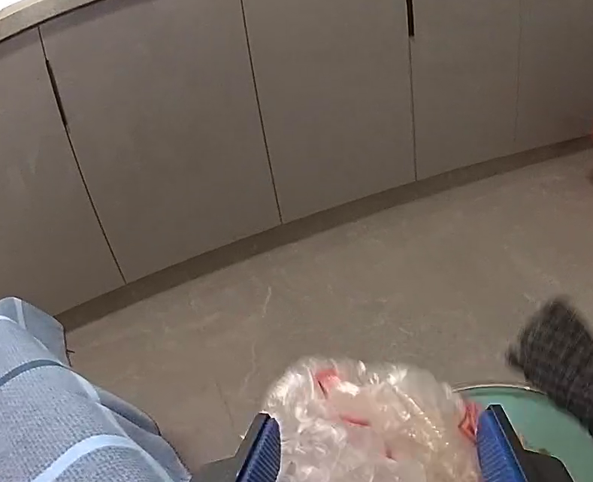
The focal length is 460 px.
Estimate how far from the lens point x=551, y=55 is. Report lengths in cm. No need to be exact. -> 125 centimeters
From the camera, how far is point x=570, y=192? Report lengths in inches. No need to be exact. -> 51 inches
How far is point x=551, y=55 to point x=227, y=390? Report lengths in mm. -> 1358 millimeters
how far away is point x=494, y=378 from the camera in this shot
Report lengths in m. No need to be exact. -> 0.78 meters
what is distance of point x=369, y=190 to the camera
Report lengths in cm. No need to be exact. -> 127 centimeters
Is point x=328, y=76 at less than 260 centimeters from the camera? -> yes
